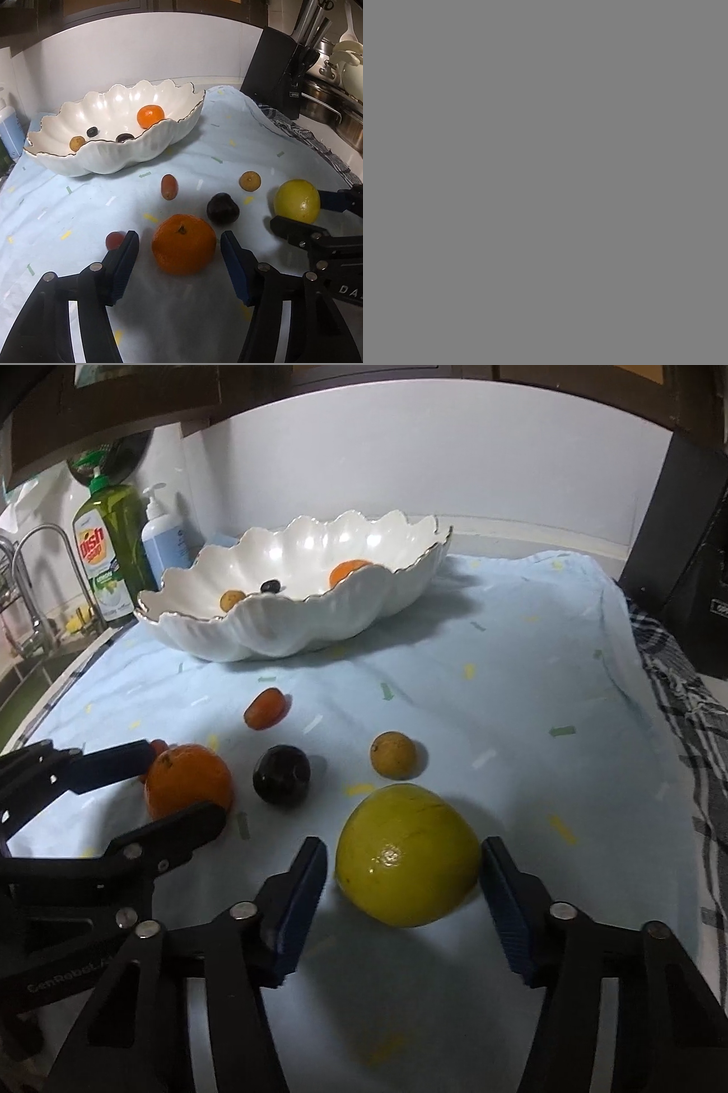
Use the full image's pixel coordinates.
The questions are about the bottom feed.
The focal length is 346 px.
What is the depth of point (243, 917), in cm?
7.1
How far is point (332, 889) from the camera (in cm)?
12.8
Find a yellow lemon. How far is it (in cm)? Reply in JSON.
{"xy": [408, 855], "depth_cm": 9.2}
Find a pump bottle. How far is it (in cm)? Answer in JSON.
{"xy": [166, 533], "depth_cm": 31.5}
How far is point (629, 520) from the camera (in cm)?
28.6
